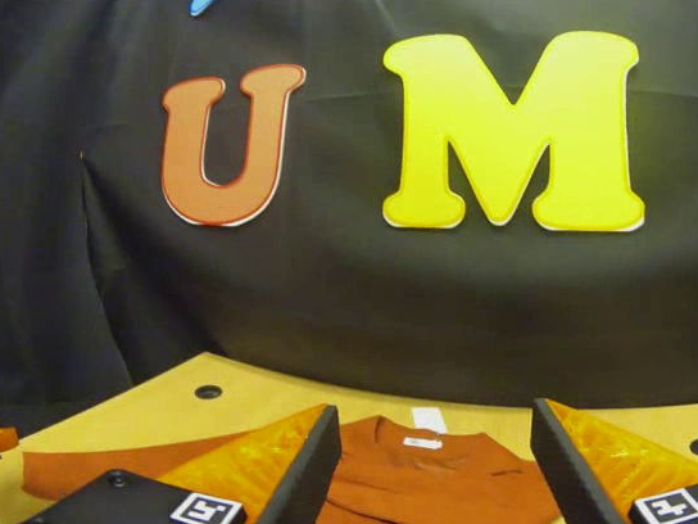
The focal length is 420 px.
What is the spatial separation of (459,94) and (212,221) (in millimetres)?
488

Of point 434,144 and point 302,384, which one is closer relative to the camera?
point 434,144

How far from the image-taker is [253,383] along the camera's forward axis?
78.0 cm

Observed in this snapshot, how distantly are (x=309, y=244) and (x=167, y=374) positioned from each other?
476 millimetres

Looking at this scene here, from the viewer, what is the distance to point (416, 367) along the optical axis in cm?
66.7

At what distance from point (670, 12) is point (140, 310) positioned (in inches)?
48.16

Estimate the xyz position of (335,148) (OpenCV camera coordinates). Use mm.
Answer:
(-25, -196, 612)

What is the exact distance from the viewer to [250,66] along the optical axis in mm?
660

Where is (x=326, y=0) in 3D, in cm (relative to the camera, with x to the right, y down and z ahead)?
(-6.8, -51.5, 59.4)

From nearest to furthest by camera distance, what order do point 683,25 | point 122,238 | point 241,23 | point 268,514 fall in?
point 268,514 < point 683,25 < point 241,23 < point 122,238

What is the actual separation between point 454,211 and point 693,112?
0.397 metres

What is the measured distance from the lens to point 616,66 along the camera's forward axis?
42.4 centimetres

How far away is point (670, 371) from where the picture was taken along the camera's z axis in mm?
493

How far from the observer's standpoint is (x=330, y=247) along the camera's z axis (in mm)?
640

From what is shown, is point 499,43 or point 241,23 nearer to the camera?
point 499,43

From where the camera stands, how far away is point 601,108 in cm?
44.4

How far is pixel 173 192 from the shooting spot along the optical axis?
2.430ft

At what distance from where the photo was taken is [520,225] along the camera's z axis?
52.1 centimetres

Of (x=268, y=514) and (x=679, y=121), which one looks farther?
(x=679, y=121)

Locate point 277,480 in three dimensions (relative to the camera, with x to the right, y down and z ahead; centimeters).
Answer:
(-2.3, 6.9, 10.0)

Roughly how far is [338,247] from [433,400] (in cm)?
35.0

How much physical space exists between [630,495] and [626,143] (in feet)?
1.772

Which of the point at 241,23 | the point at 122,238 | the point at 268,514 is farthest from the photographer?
the point at 122,238
